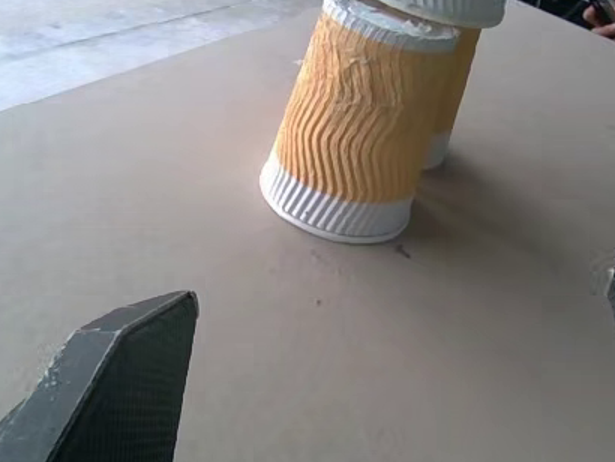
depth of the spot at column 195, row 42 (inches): 14.7
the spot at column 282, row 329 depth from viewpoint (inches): 7.7
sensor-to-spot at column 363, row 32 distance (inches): 8.3
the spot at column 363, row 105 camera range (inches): 8.7
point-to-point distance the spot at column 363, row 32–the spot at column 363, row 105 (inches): 1.0
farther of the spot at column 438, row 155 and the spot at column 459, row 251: spot at column 438, row 155
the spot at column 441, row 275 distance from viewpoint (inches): 9.5
